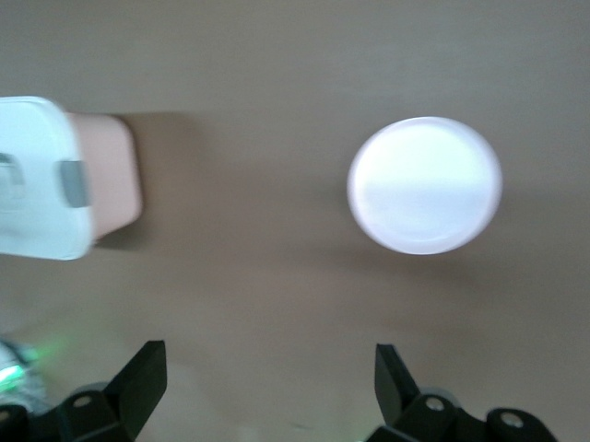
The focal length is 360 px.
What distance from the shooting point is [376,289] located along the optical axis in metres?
0.55

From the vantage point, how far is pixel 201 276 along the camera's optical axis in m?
0.65

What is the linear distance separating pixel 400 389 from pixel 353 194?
1.337ft

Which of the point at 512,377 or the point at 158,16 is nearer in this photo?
the point at 512,377

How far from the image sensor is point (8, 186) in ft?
1.76

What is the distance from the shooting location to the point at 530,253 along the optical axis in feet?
1.52

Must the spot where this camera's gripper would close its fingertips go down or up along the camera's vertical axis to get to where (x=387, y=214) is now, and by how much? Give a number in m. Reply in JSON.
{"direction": "up", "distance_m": 0.072}

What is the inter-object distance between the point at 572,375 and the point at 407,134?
39.8 centimetres

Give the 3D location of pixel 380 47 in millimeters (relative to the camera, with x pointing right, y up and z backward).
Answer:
(108, 229, -462)

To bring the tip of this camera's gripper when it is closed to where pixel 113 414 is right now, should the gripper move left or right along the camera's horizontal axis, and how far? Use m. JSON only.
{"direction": "left", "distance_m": 0.045}

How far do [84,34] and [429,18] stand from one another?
1.830 feet

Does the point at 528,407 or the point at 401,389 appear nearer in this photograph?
the point at 401,389

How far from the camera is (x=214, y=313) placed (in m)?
0.66

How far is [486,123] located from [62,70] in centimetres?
70.6

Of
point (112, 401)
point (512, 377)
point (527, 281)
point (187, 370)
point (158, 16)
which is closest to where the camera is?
point (112, 401)

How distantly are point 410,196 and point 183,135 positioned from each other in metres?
0.37

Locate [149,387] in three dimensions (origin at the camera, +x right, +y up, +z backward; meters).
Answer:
(-0.056, -0.062, -0.133)

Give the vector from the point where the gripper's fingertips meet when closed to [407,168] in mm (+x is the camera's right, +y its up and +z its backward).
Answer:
(161, 133, -320)

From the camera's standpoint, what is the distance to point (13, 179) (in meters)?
0.53

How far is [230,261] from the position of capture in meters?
0.62

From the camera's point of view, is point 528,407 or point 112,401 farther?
point 528,407

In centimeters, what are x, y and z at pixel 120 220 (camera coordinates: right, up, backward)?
(-29.8, 0.4, -59.7)

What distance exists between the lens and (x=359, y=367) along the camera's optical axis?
1.938ft

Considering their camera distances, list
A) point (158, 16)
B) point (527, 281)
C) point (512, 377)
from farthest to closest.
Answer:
1. point (158, 16)
2. point (512, 377)
3. point (527, 281)

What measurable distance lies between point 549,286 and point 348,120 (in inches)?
13.70

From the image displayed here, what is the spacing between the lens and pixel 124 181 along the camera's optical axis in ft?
1.96

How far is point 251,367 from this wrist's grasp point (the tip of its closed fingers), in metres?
0.55
